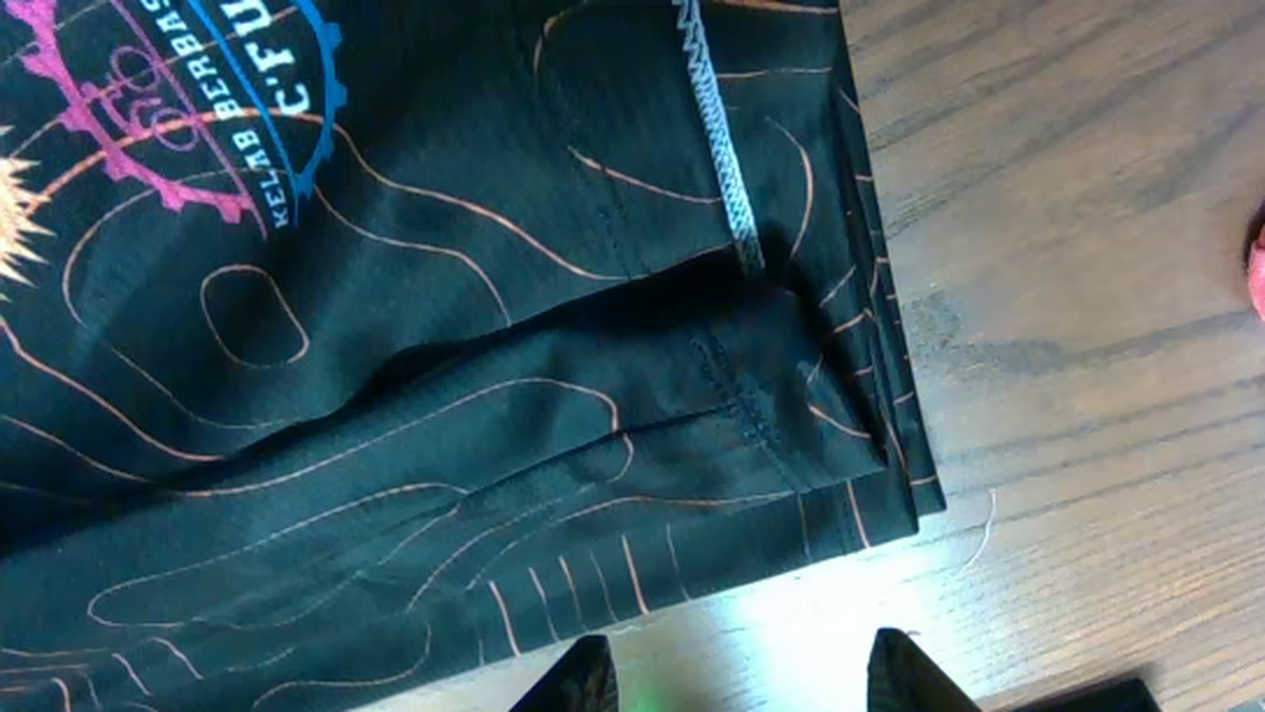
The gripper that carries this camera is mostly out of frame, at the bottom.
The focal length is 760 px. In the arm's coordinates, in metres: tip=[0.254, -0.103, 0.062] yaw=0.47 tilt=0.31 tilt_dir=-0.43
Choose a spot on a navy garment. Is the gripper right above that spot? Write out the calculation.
Navy garment: at (426, 419)
Where the gripper would land: (677, 411)
Offset right in the image ≈ -0.046 m
Offset up in the image ≈ 0.001 m
Image right, in the arm's axes = (cos(yaw), sin(yaw)) = (cos(0.47), sin(0.47)) = (0.892, 0.453)
Image up, in the arm's axes = (-sin(yaw), cos(yaw)) = (-0.453, 0.892)
Move = offset right × image right + offset up × image up = -0.046 × (0.892, 0.453) + 0.001 × (-0.453, 0.892) = (-0.041, -0.020) m
Target = tip + move = (0.254, -0.103) + (-0.041, -0.020) = (0.213, -0.123) m
Length of the move = √((-0.041)² + (-0.020)²) = 0.046 m
Lined up (within 0.02 m)? 0.046 ≥ 0.02, so no
